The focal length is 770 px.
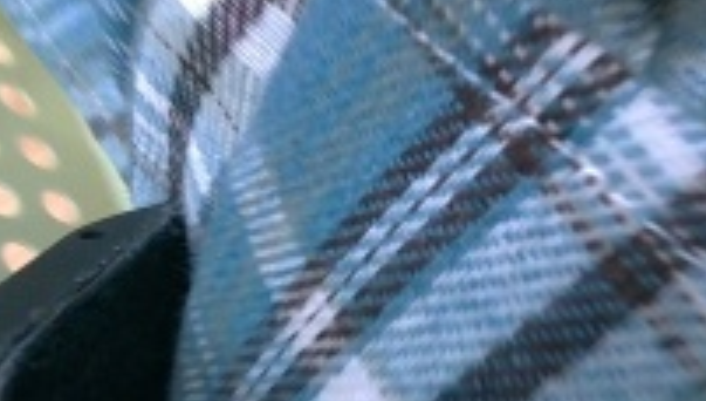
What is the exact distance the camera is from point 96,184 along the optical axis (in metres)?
0.195

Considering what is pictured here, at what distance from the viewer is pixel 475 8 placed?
0.188 ft

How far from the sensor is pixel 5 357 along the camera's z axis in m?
0.066

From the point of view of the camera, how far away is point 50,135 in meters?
0.194

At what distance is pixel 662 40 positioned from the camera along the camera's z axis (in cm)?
6.4
